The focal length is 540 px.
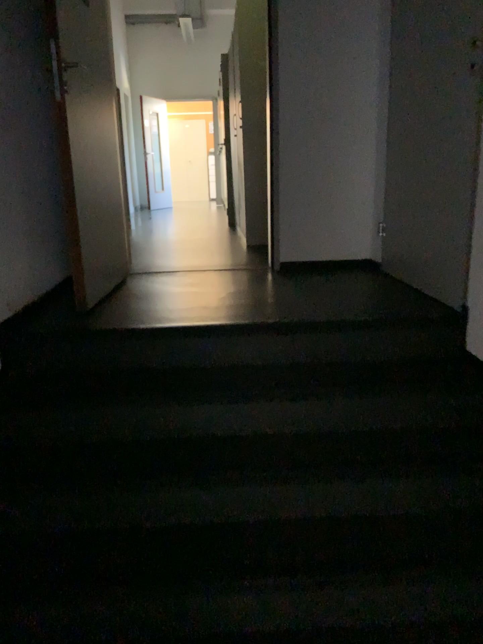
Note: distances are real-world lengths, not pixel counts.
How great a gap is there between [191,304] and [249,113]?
251 centimetres

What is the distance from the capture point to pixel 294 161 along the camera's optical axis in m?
3.18

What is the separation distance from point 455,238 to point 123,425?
58.9 inches

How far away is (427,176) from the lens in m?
2.43

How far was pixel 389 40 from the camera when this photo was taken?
292cm

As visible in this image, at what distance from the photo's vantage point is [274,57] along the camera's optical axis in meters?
3.06

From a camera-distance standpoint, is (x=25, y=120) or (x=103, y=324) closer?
(x=103, y=324)

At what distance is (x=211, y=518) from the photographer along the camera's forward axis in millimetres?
1739

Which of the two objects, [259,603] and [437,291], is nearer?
[259,603]

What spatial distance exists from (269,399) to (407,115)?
5.35 ft

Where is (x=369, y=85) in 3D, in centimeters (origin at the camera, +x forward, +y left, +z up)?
(312, -75, 132)

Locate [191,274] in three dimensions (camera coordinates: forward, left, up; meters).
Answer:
(3.23, 0.30, 0.24)

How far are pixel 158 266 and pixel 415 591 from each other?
7.99 ft

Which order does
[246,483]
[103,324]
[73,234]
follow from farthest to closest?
[73,234] > [103,324] > [246,483]

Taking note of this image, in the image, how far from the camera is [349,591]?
151 cm

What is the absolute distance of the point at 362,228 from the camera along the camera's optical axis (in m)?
3.32

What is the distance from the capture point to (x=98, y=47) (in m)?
2.42

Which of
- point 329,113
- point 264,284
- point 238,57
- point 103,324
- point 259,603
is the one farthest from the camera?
point 238,57

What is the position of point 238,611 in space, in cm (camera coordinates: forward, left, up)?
(150, 0, -82)

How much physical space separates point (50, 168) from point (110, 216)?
18.5 inches

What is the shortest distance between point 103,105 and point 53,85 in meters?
0.57

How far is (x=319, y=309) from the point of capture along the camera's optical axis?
237 centimetres
